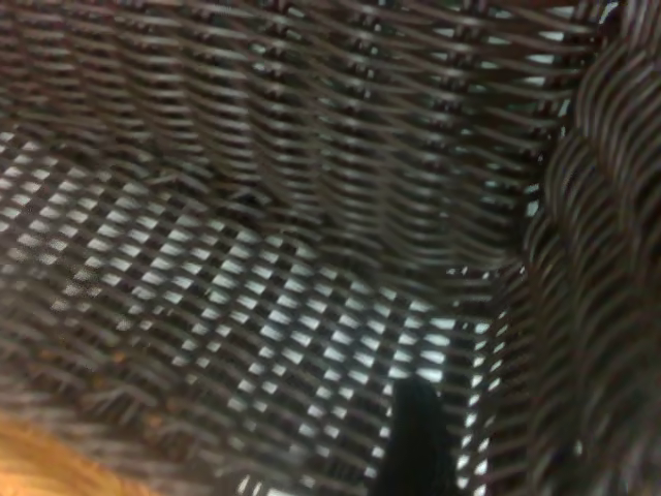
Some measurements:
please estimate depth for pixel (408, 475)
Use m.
It's 0.090 m away.

